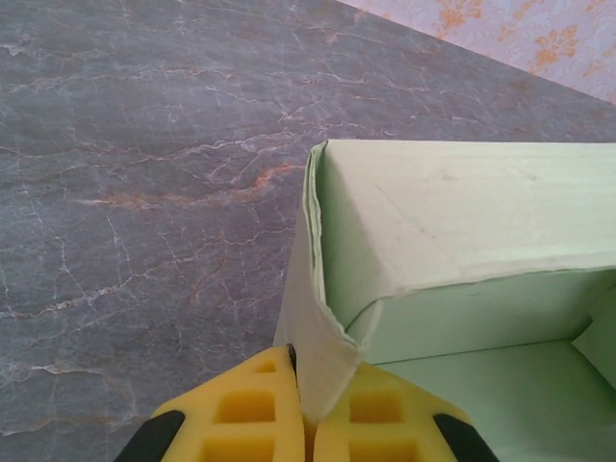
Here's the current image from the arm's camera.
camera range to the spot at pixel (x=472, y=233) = 6.4cm
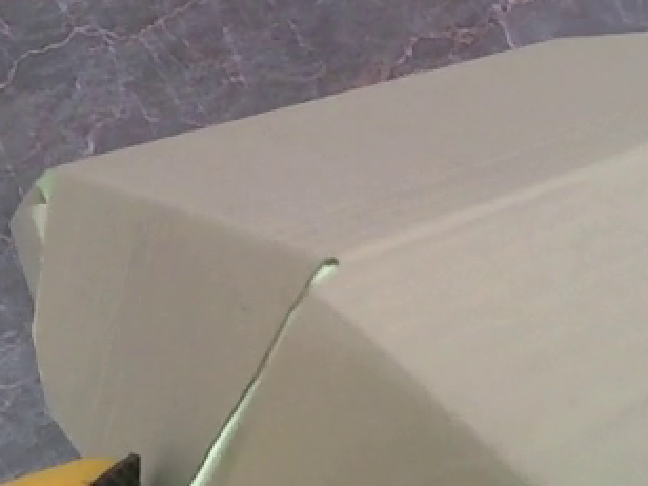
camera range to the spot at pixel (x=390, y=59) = 24.5cm
